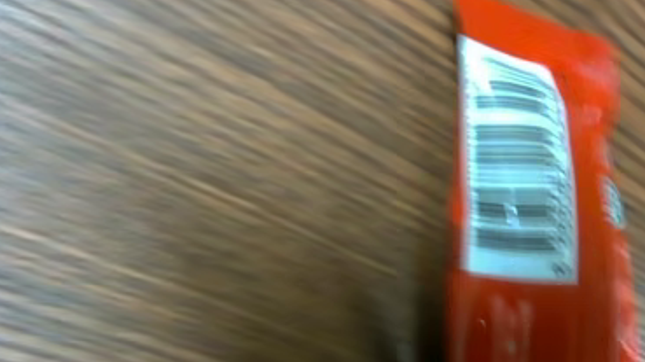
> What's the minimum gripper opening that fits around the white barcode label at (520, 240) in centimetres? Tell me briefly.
The real-world width of the white barcode label at (520, 240) is close to 1.6 cm.
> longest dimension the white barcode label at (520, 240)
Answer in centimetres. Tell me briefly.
The physical length of the white barcode label at (520, 240) comes to roughly 3.5 cm.
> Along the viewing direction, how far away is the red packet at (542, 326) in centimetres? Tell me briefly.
Seen from the camera, the red packet at (542, 326) lies at a depth of 8.8 cm.
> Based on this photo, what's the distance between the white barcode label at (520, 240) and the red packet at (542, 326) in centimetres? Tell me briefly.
The white barcode label at (520, 240) and the red packet at (542, 326) are 1.4 cm apart.
